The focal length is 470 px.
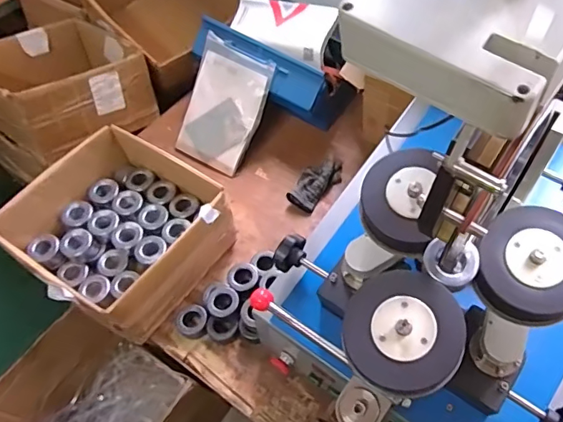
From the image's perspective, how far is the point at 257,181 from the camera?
3.744ft

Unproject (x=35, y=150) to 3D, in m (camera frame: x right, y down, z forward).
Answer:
(-0.546, -0.133, 1.150)

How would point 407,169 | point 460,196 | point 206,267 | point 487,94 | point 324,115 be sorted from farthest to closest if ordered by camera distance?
point 324,115
point 206,267
point 407,169
point 460,196
point 487,94

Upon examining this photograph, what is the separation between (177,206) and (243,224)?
0.476 feet

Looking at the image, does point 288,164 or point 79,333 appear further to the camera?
point 288,164

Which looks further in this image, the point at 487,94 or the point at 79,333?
the point at 79,333

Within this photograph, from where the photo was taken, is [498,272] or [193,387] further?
[193,387]

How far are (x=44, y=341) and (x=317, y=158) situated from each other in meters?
0.712

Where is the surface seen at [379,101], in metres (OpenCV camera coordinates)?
(0.223, -0.248, 1.059)

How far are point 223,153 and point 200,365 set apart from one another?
19.36 inches

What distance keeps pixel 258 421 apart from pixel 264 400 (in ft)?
0.121

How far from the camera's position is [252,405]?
0.862m

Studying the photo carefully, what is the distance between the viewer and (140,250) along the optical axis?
979 millimetres

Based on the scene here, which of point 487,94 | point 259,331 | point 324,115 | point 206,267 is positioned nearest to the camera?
point 487,94

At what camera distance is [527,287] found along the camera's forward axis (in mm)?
494

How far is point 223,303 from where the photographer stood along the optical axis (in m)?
0.925

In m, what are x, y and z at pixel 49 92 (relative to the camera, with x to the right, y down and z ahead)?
(-0.482, -0.247, 1.082)

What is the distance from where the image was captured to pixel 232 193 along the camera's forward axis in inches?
44.63

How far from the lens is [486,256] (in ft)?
1.697

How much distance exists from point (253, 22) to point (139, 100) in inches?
13.32

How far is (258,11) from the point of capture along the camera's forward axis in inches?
45.70

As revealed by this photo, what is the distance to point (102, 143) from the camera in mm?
1048

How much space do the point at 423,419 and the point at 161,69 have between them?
3.315ft
